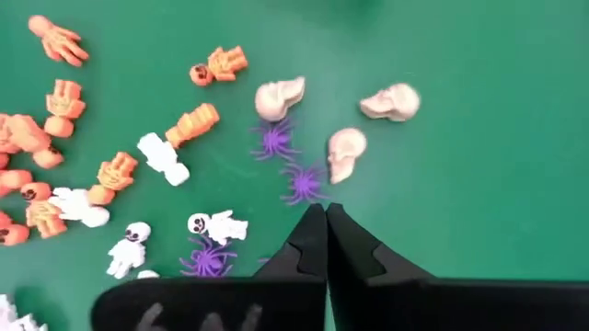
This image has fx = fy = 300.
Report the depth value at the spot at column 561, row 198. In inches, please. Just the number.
7.8
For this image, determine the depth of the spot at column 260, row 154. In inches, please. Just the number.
7.7
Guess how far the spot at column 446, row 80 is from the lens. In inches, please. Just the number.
8.0
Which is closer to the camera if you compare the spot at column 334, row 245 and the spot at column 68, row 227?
spot at column 334, row 245
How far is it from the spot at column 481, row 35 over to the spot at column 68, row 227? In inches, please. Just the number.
12.0
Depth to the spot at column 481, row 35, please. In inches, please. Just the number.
8.1
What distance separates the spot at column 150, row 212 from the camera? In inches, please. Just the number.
7.6
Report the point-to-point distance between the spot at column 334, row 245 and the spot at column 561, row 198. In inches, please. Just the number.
7.9
